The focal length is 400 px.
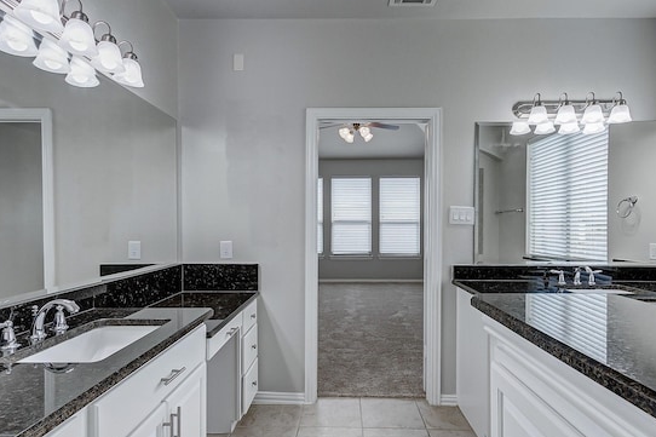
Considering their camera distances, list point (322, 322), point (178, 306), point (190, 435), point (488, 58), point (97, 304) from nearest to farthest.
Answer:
point (190, 435) → point (97, 304) → point (178, 306) → point (488, 58) → point (322, 322)

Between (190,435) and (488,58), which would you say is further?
(488,58)

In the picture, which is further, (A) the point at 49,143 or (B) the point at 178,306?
(B) the point at 178,306

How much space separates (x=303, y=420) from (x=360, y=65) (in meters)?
2.41

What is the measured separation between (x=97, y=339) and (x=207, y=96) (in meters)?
1.83

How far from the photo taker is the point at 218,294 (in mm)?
2720

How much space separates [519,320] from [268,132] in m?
2.24

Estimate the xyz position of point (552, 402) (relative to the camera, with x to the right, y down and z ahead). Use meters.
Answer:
(0.49, 0.40, 0.86)

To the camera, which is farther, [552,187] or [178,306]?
[552,187]

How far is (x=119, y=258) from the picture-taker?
7.08 feet

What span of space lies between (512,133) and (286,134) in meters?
1.57

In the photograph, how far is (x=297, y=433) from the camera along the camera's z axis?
246 cm

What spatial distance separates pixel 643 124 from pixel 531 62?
2.83 feet

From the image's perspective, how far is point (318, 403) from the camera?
9.34 feet

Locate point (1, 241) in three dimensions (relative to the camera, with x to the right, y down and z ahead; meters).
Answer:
(-1.12, 0.08, 1.44)

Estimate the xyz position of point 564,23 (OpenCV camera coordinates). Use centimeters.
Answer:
(163, -134, 271)

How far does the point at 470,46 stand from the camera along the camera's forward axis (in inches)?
109

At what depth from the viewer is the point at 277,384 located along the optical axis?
2.86 m

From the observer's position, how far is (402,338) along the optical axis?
4.45 m

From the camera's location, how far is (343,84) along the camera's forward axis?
2.82 metres

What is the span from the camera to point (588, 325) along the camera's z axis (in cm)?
92

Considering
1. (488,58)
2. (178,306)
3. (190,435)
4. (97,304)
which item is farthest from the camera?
(488,58)

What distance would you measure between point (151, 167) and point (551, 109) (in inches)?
105
